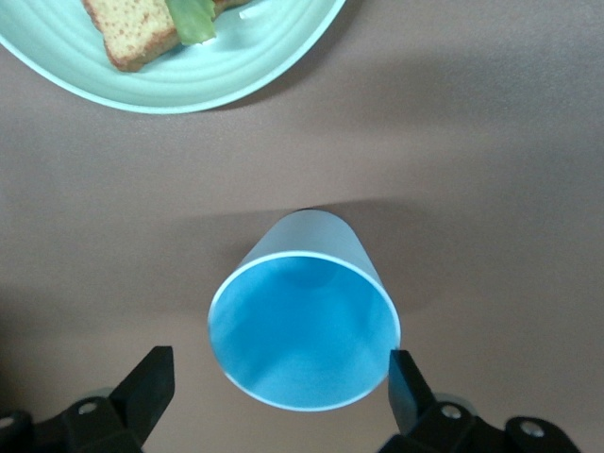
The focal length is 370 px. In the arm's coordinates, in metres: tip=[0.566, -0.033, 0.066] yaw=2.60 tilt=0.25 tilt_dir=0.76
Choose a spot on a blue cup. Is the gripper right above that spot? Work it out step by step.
Blue cup: pixel (304, 319)
Spot straight below the gripper: (290, 324)
Error right in the picture ≈ 0.007 m
Error up in the picture ≈ -0.004 m
Picture right, in the arm's axes = (cos(yaw), sin(yaw)) = (cos(2.60), sin(2.60)) = (-0.857, 0.516)
Picture up, in the arm's axes = (-sin(yaw), cos(yaw)) = (-0.516, -0.857)
Move = error right · picture right + error up · picture up = 0.007 · (-0.857, 0.516) + (-0.004) · (-0.516, -0.857) = (-0.004, 0.007) m
Target = tip + move = (0.566, -0.033) + (-0.004, 0.007) = (0.562, -0.026) m
Length of the move = √((-0.004)² + 0.007²) = 0.008 m
Lined up (within 0.02 m)? 0.008 < 0.02, so yes
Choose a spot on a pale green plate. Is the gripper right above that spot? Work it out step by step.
Pale green plate: pixel (180, 84)
Spot straight below the gripper: (290, 324)
Error right in the picture ≈ -0.052 m
Error up in the picture ≈ 0.123 m
Picture right, in the arm's axes = (cos(yaw), sin(yaw)) = (cos(2.60), sin(2.60)) = (-0.857, 0.516)
Picture up, in the arm's axes = (-sin(yaw), cos(yaw)) = (-0.516, -0.857)
Move = error right · picture right + error up · picture up = -0.052 · (-0.857, 0.516) + 0.123 · (-0.516, -0.857) = (-0.019, -0.132) m
Target = tip + move = (0.566, -0.033) + (-0.019, -0.132) = (0.547, -0.165) m
Length of the move = √((-0.019)² + (-0.132)²) = 0.133 m
Lined up (within 0.02 m)? 0.133 ≥ 0.02, so no
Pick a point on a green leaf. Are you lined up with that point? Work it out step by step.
Green leaf: pixel (194, 17)
Spot straight below the gripper: (290, 324)
Error right in the picture ≈ -0.033 m
Error up in the picture ≈ 0.147 m
Picture right, in the arm's axes = (cos(yaw), sin(yaw)) = (cos(2.60), sin(2.60)) = (-0.857, 0.516)
Picture up, in the arm's axes = (-sin(yaw), cos(yaw)) = (-0.516, -0.857)
Move = error right · picture right + error up · picture up = -0.033 · (-0.857, 0.516) + 0.147 · (-0.516, -0.857) = (-0.048, -0.143) m
Target = tip + move = (0.566, -0.033) + (-0.048, -0.143) = (0.518, -0.176) m
Length of the move = √((-0.048)² + (-0.143)²) = 0.151 m
Lined up (within 0.02 m)? 0.151 ≥ 0.02, so no
